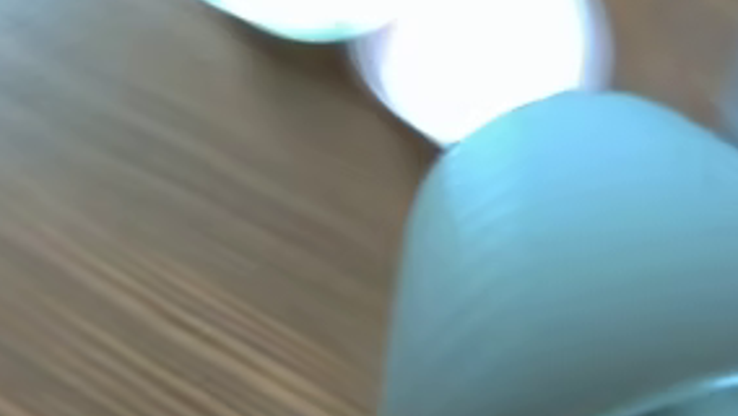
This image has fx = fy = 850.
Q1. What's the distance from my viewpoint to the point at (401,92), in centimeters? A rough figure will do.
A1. Approximately 29 cm.

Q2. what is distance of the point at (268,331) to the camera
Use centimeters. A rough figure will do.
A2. Approximately 37 cm.

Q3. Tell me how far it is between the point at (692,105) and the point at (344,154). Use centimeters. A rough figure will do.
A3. Approximately 17 cm.

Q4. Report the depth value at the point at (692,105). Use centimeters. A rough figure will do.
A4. Approximately 40 cm.

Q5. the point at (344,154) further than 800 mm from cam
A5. No.

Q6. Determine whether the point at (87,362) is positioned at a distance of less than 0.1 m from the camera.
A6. No.

